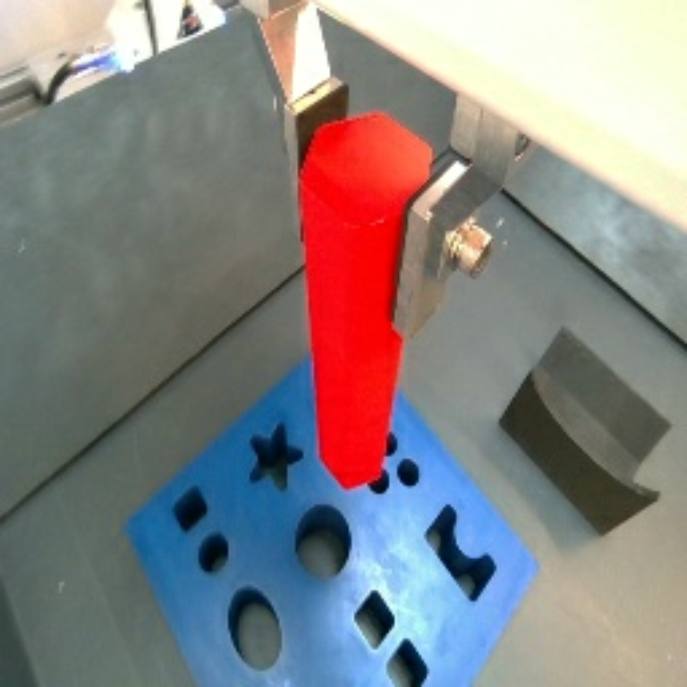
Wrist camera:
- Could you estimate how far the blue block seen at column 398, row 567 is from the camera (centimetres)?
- Roughly 32.1 centimetres.
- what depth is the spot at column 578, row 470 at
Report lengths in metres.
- Roughly 0.380 metres.
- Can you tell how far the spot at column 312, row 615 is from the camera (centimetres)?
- Roughly 30.3 centimetres.
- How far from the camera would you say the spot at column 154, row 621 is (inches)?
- Roughly 13.4 inches.
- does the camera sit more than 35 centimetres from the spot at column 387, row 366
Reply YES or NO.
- NO.
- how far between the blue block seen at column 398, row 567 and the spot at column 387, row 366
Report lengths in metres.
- Roughly 0.190 metres.
